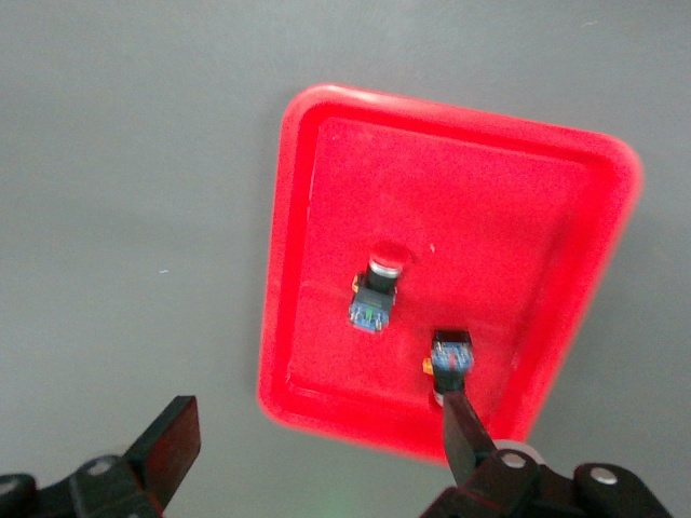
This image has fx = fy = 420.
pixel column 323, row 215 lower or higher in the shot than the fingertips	higher
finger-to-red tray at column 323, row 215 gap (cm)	23
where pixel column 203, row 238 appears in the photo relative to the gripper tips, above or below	above
